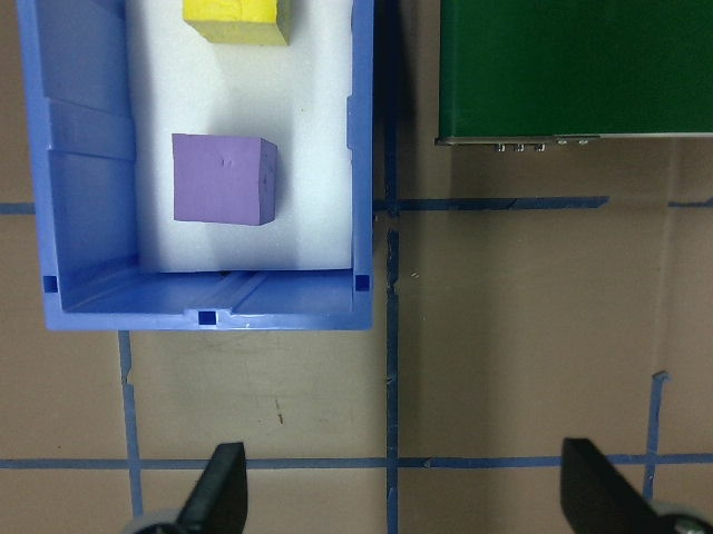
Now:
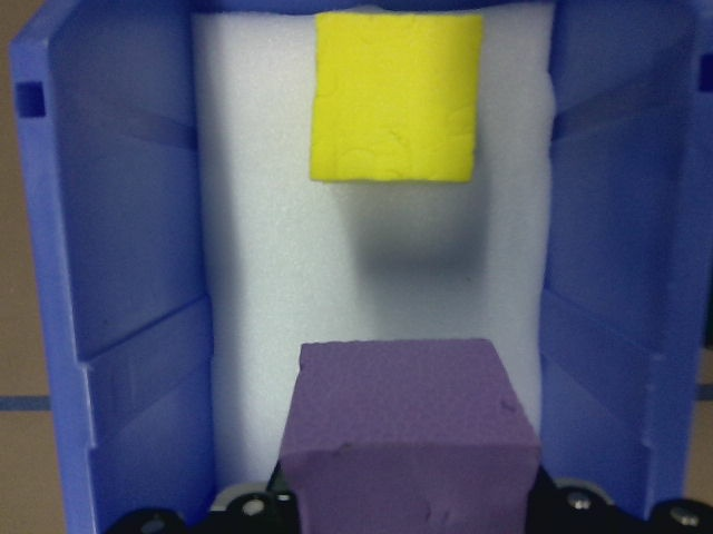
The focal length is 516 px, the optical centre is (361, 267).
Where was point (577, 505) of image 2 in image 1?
on the gripper
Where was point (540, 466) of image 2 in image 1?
on the gripper
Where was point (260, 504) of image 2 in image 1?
on the gripper
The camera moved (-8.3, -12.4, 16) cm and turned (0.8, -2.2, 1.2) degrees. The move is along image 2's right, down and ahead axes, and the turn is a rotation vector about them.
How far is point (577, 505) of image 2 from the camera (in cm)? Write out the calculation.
In image 1: it moves with the camera, so can't triangulate
Depth ~ 10.9 cm
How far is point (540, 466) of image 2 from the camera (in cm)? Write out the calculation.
In image 1: it moves with the camera, so can't triangulate
Depth ~ 12.9 cm
